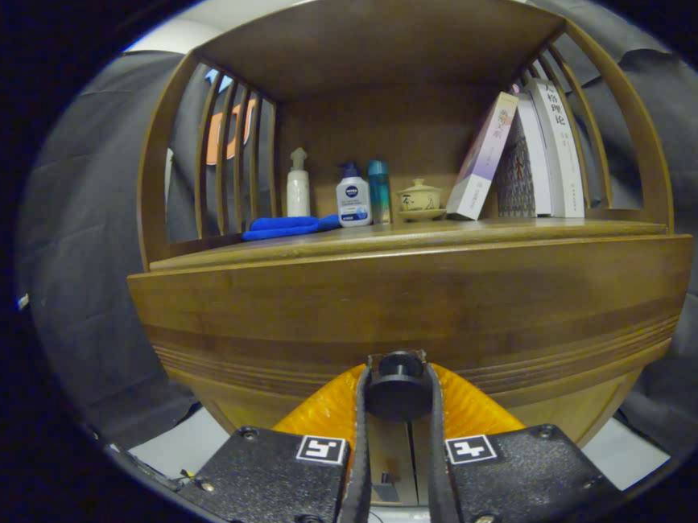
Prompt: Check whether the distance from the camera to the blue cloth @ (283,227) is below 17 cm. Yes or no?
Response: No.

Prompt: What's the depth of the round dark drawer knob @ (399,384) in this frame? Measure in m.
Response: 0.103

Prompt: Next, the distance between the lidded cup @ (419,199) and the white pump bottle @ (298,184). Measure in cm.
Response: 23.8

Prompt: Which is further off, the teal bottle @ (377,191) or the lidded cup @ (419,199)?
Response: teal bottle

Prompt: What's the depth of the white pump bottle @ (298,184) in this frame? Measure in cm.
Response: 48.6

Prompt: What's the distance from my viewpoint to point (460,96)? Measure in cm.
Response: 41.6

